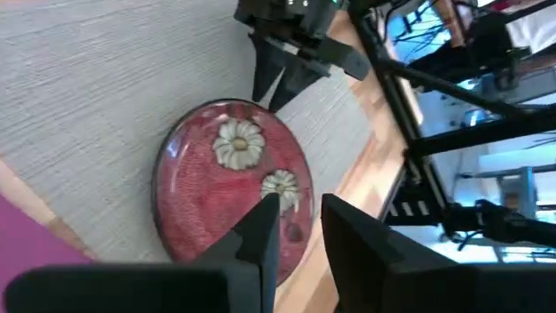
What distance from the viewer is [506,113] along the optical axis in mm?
572

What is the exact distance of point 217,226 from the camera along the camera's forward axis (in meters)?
0.310

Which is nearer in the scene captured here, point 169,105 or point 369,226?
point 369,226

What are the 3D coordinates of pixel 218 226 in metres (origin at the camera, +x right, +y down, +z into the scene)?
(-0.065, 0.075, 0.311)

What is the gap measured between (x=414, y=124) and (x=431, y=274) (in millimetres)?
753

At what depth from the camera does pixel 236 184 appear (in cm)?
33.6

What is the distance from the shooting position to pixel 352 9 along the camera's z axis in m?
0.625

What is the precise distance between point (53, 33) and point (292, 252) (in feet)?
1.063

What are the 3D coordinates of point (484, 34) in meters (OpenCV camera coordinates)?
(1.272, -0.753, 1.754)

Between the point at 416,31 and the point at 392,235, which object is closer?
the point at 392,235

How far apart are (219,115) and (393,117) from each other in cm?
49.3

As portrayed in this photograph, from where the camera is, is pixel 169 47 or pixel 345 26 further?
pixel 345 26

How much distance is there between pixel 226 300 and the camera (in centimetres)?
3.5

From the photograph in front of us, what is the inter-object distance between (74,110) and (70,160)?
43 millimetres

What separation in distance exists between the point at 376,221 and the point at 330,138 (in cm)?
41.9

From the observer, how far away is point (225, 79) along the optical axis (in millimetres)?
358

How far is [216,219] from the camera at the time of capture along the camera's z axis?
311 mm

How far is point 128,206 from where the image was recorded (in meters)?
0.256

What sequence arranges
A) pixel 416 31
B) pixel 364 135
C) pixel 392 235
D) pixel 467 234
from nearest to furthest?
pixel 392 235 < pixel 364 135 < pixel 467 234 < pixel 416 31

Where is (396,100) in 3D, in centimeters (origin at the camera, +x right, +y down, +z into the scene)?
(28.0, -13.1, 67.8)

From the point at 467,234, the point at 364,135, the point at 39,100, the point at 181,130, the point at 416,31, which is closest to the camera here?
the point at 39,100

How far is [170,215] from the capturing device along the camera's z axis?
0.895 feet

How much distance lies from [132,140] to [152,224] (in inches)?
3.20
